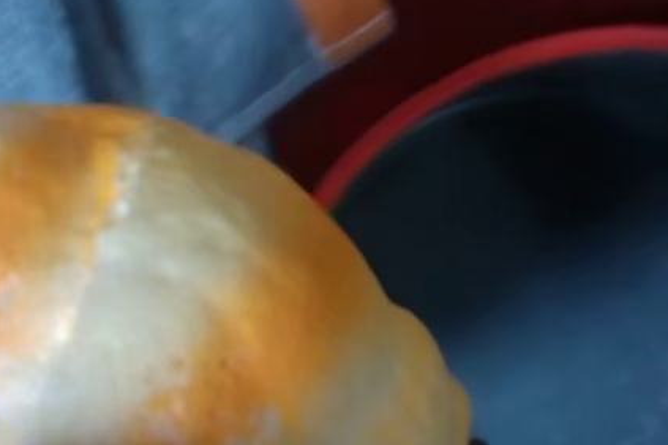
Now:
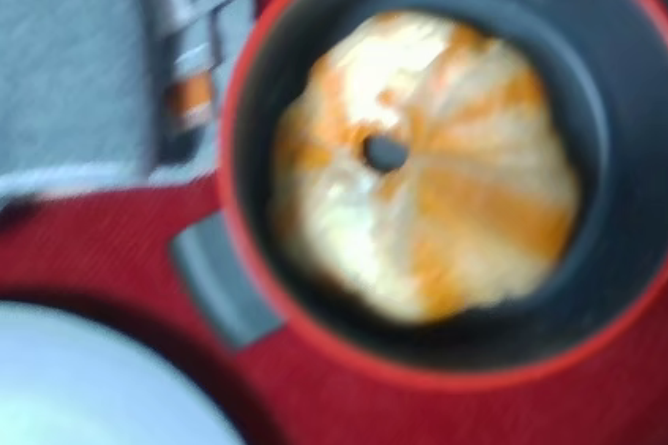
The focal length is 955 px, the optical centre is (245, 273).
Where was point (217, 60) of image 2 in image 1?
hidden
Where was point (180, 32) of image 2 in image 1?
hidden
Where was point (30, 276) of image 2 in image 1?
out of view
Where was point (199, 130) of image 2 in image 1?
hidden
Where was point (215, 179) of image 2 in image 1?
hidden
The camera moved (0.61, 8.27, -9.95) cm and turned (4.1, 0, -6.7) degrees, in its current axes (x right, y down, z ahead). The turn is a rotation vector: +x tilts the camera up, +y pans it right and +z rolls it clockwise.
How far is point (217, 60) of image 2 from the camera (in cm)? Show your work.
Same point in image 1: hidden, so can't triangulate
Depth ≈ 34.4 cm
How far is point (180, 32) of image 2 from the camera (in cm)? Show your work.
Same point in image 1: hidden, so can't triangulate
Depth ≈ 33.9 cm
